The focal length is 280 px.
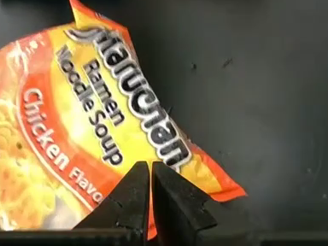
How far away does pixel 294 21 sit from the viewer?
16.8 cm

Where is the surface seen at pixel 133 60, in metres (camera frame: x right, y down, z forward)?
(-0.015, -0.030, 0.133)

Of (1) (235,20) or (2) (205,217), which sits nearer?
(2) (205,217)

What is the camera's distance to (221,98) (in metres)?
0.16

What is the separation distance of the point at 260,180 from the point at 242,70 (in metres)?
0.06

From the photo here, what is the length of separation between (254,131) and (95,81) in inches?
3.42

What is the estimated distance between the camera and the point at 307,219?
0.461 feet

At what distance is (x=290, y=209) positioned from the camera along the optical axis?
0.466ft

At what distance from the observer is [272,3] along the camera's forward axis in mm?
173

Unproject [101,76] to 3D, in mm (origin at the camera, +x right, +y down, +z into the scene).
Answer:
(-30, -22, 131)

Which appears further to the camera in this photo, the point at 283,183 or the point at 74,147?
the point at 283,183

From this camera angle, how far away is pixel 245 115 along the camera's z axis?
0.16 m

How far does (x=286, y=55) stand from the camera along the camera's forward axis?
0.536ft

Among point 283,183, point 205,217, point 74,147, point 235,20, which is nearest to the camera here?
point 205,217

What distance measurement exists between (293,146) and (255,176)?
2.5cm

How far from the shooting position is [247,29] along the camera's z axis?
170mm

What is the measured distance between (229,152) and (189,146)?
37mm
